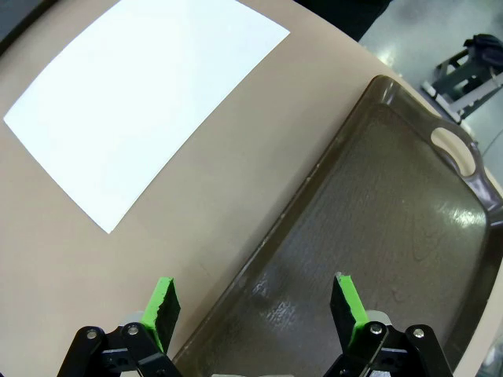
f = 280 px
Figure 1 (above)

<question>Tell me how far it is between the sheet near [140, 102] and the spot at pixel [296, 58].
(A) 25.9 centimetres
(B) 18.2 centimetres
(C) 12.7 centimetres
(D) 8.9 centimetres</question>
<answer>B</answer>
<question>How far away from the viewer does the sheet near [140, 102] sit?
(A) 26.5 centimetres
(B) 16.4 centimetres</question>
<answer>A</answer>
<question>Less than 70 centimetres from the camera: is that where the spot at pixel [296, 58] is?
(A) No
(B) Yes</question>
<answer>B</answer>
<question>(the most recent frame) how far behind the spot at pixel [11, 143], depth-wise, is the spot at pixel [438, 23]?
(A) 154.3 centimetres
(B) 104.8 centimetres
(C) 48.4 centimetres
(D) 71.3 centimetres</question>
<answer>A</answer>
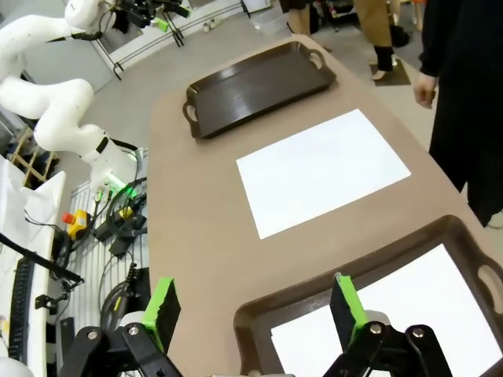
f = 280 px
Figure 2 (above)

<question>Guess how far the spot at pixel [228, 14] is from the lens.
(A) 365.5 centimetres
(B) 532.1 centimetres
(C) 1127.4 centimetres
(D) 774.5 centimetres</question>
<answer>A</answer>
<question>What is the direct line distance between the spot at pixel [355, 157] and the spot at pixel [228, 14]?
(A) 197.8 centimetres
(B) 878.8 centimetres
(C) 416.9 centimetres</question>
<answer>C</answer>
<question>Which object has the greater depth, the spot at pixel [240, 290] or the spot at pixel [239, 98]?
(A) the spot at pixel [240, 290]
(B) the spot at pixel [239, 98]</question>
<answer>B</answer>
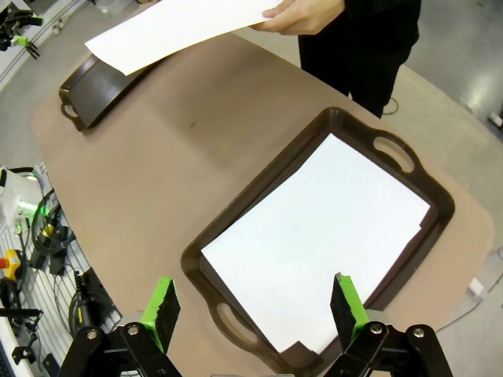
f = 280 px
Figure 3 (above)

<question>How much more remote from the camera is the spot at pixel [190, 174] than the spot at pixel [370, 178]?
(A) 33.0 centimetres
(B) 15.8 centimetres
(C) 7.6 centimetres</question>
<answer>C</answer>
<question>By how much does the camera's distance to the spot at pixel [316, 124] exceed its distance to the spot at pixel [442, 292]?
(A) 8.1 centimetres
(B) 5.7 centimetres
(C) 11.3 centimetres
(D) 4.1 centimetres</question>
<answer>C</answer>
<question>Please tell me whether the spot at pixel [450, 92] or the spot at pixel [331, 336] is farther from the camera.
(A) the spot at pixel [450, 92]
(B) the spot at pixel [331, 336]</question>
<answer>A</answer>
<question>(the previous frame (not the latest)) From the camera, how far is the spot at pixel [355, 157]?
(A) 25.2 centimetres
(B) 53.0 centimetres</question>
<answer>B</answer>
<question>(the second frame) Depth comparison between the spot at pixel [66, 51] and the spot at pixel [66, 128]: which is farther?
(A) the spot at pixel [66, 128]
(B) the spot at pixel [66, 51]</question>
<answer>B</answer>
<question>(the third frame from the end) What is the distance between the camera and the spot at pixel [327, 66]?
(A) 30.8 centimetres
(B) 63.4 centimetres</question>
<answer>A</answer>
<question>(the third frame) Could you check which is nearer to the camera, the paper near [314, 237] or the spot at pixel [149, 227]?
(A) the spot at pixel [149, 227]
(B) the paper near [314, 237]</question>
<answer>B</answer>
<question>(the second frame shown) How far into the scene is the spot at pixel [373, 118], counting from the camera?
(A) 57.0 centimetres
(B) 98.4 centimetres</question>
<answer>A</answer>
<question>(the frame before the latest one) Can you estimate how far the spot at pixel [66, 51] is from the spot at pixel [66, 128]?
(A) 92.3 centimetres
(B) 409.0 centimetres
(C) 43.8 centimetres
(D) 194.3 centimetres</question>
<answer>B</answer>
